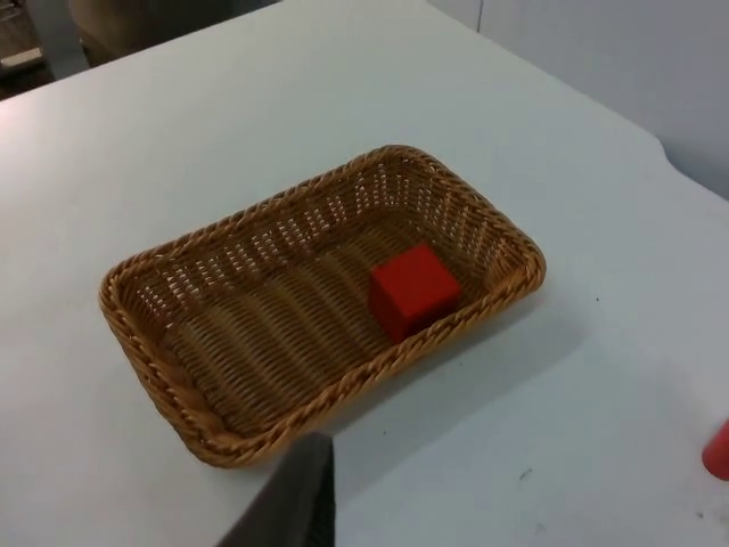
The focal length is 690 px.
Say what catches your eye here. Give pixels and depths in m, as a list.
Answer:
- cube (414, 292): 0.499 m

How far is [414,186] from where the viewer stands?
0.610 metres

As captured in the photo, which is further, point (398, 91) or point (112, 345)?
point (398, 91)

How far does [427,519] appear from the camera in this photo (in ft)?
1.495

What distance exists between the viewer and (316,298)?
22.17 inches

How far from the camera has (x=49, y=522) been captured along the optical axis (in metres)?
0.453

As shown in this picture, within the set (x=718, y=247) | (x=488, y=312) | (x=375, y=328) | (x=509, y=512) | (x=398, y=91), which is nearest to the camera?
(x=509, y=512)

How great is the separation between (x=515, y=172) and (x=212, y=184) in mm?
297

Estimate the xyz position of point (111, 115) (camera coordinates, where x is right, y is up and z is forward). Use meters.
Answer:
(-0.267, 0.188, 0.741)

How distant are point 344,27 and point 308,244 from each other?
40.1 cm

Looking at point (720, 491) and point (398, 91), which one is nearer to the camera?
point (720, 491)

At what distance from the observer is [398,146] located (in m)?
0.606

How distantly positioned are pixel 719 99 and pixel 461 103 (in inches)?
9.90

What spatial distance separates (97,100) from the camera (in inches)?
29.83

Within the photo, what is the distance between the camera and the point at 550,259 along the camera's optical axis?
2.005 ft

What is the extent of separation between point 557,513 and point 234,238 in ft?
1.014

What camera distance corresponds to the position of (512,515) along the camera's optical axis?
0.458m

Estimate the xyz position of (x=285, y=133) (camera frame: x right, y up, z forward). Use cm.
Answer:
(-8.1, 16.6, 72.4)
